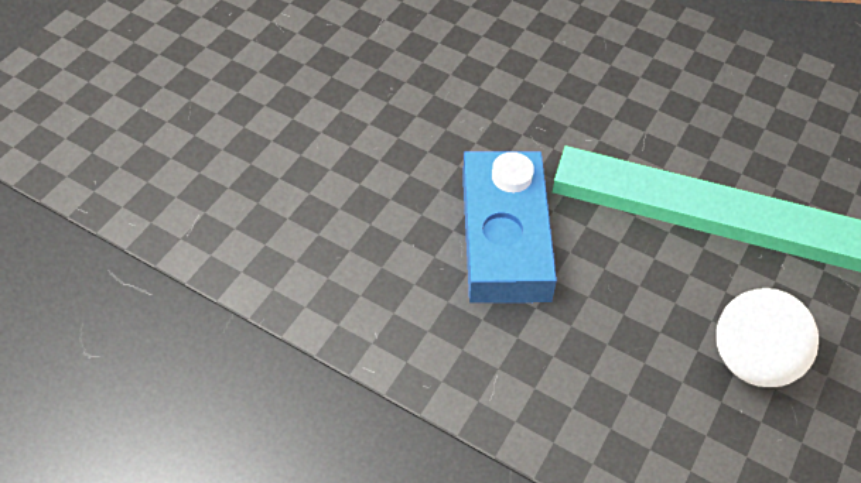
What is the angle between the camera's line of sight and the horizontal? 55°
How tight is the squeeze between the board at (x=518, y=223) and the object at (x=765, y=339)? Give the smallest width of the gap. 2.7 inches
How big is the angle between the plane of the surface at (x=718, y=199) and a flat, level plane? 0°
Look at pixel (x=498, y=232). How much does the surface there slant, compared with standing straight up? 90°
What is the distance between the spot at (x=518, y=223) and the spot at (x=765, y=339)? 4.6 inches
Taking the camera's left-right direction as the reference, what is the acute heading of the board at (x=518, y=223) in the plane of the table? 89°
